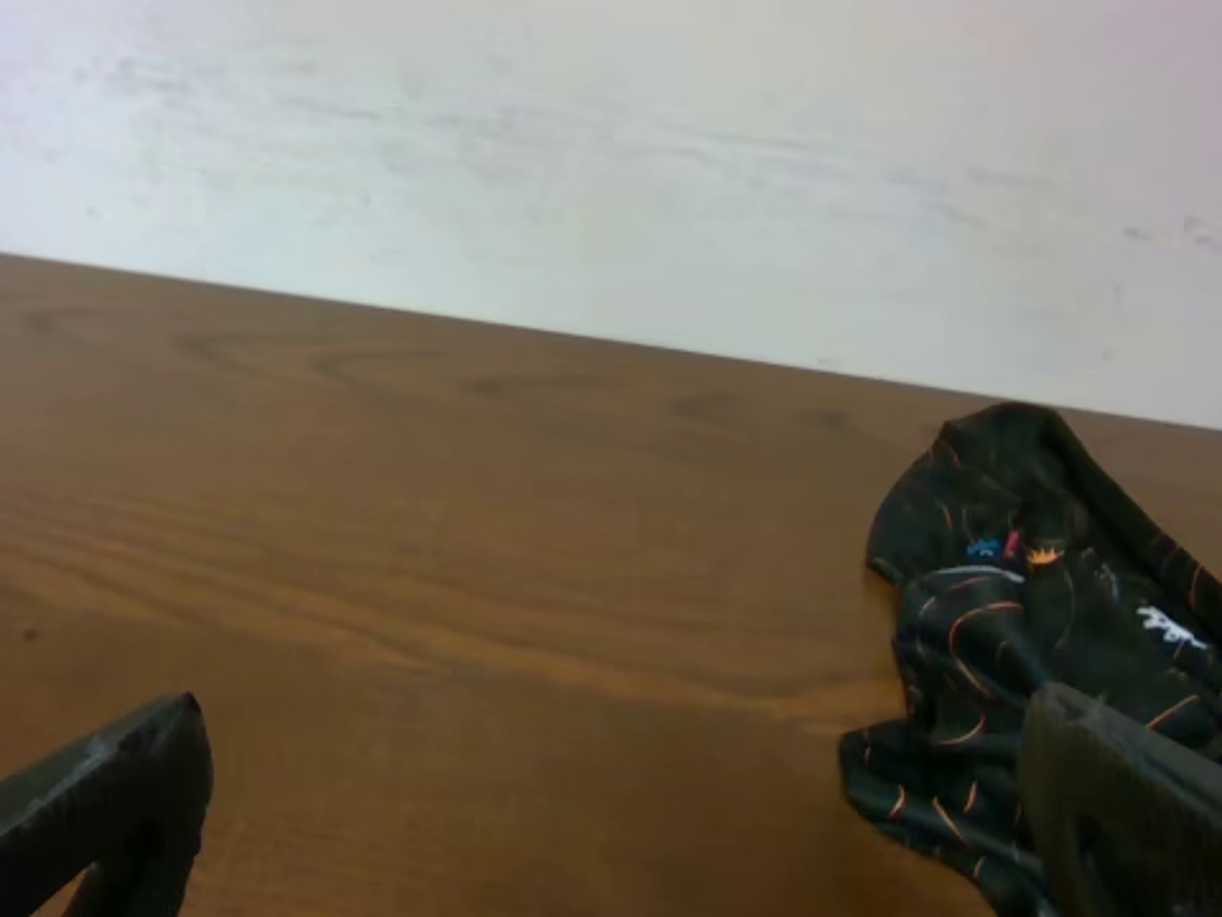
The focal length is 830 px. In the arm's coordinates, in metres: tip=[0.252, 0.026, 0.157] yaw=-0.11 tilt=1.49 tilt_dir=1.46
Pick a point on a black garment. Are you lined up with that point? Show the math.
Black garment: at (989, 508)
Spot straight below the gripper: below the image
Offset right in the image ≈ 0.200 m
Offset up in the image ≈ 0.286 m
Image right, in the arm's axes = (cos(yaw), sin(yaw)) = (cos(-0.11), sin(-0.11)) = (0.994, -0.110)
Image up, in the arm's axes = (-sin(yaw), cos(yaw)) = (0.110, 0.994)
Move = offset right × image right + offset up × image up = 0.200 × (0.994, -0.110) + 0.286 × (0.110, 0.994) = (0.230, 0.262) m
New position = tip + move = (0.252, 0.026) + (0.230, 0.262) = (0.482, 0.288) m
Distance to move = √(0.230² + 0.262²) = 0.349 m
Lined up (within 0.02 m)? 0.349 ≥ 0.02, so no
